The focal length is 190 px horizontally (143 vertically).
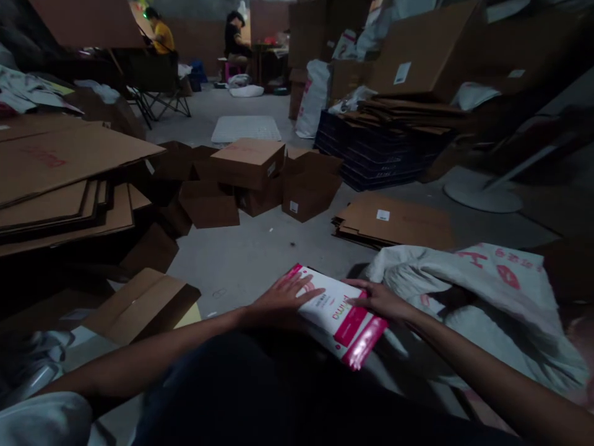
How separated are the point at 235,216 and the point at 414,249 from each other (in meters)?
0.746

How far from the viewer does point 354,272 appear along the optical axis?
83.2cm

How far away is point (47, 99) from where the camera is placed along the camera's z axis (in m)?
0.613

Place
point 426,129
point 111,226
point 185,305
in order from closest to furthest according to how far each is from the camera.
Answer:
point 111,226
point 185,305
point 426,129

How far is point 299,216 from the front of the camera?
3.353 ft

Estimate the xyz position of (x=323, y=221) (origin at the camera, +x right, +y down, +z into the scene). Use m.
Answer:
(0.131, -0.015, 1.039)

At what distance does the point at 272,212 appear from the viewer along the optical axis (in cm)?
105.8

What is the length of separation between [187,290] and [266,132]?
1170 mm

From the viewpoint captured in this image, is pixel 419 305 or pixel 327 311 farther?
pixel 419 305

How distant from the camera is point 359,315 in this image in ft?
1.435

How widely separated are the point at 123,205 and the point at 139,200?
59 millimetres

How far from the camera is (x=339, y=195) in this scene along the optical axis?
1178 mm

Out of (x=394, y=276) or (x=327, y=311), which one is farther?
(x=394, y=276)

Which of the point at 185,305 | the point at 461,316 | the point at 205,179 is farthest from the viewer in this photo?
the point at 205,179

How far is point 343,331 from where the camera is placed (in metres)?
0.412

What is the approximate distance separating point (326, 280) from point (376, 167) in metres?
0.978

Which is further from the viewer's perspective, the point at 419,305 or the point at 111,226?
the point at 419,305

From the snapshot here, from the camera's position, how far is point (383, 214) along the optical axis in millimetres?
953

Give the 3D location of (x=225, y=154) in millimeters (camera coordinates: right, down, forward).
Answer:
(-266, -335, 678)

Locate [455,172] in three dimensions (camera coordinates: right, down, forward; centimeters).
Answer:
(111.0, -48.2, 153.9)

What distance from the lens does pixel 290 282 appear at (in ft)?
1.542

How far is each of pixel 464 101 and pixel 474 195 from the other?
804 mm

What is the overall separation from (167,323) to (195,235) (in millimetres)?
495
